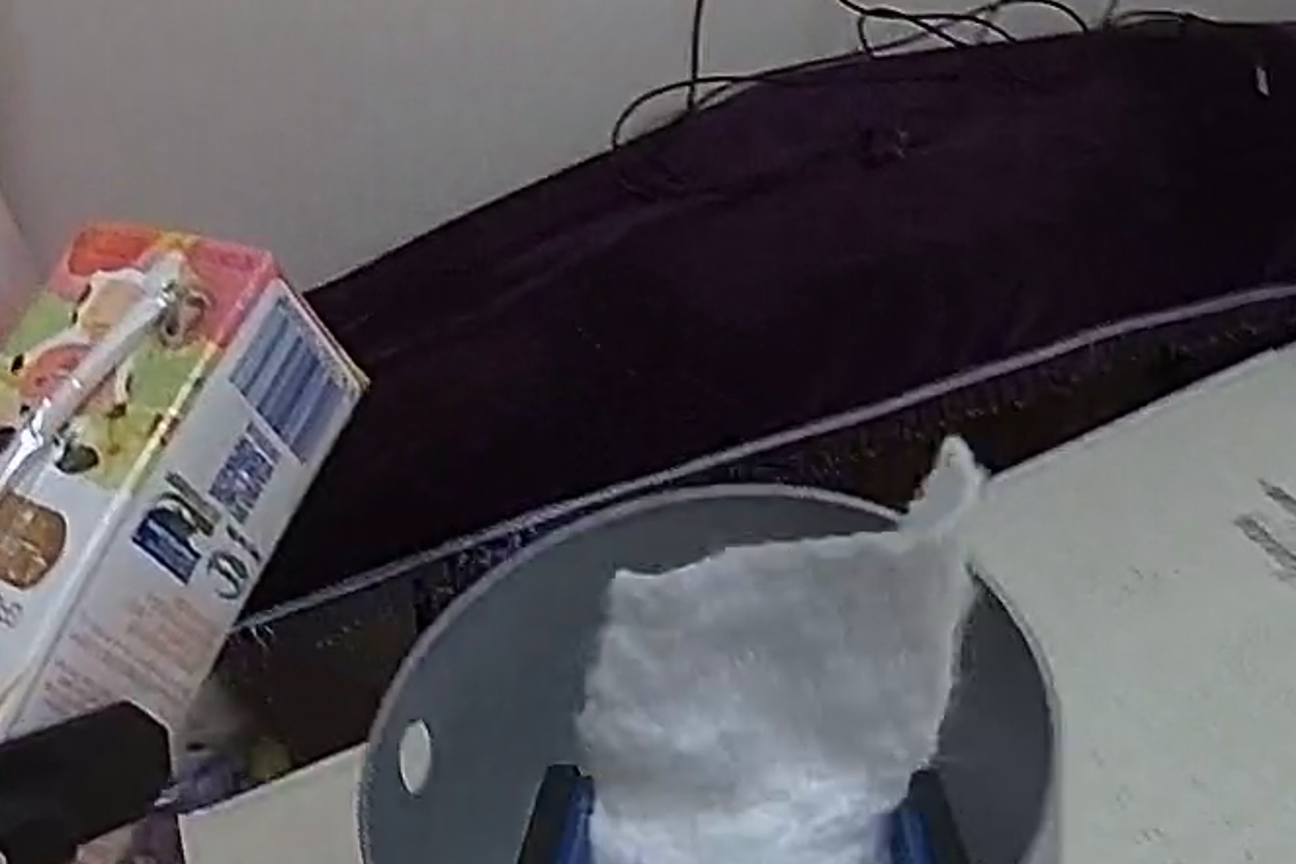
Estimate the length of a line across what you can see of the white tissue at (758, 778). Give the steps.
Actual span ≈ 2.9 cm
Edge pixels: (583, 753), (900, 799)
Span in the image = √((900 - 583)² + (799 - 753)²) = 320 px
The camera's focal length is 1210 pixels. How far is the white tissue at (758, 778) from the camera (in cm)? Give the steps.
Depth = focal length · actual span / span in the image = 1210 · 2.9 / 320 = 11.0 cm
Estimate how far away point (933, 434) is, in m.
0.870
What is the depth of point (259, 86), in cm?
81.0
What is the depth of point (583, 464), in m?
0.789
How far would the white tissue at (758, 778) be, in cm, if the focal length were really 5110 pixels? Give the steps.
Depth = focal length · actual span / span in the image = 5110 · 2.9 / 320 = 46.3 cm
